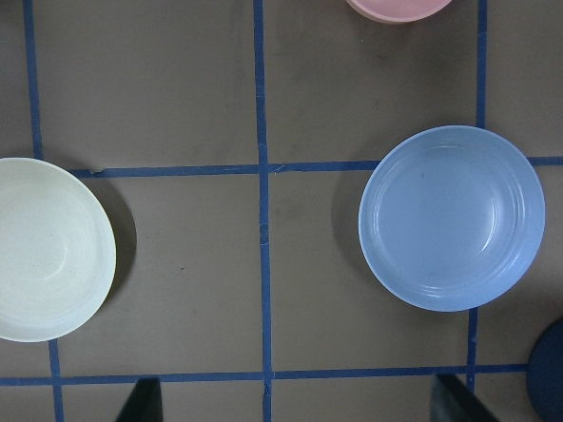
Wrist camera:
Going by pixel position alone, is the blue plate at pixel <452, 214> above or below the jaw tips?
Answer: Above.
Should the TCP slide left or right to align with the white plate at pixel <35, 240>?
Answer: Left.
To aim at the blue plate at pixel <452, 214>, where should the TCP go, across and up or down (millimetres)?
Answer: 200 millimeters to the right, 34 millimeters up.
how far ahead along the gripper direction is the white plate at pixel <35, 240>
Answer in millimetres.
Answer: 335 millimeters.
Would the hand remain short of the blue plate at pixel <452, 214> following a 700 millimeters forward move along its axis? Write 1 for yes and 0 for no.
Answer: 0
